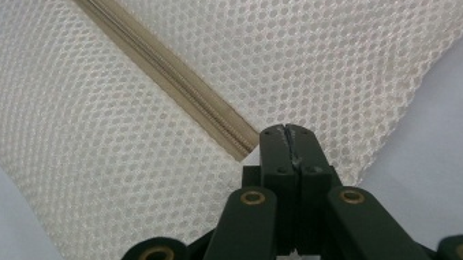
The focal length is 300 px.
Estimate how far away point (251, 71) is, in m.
0.11
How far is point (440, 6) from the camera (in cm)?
12.4
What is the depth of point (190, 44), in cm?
11.5
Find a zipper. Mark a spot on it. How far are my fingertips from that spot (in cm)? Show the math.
Where the fingertips would meet: pixel (290, 159), depth ≈ 11.2 cm
Zipper: pixel (163, 63), depth ≈ 11.8 cm
Forward = object depth − fingertip depth = 11.8 − 11.2 = 0.6 cm
Right of the fingertips ≈ -5.0 cm
Down from the fingertips ≈ -3.8 cm
Straight-line distance = √(forward² + right² + down²) = √(0.6² + (-5.0)² + (-3.8)²) = 6.3 cm
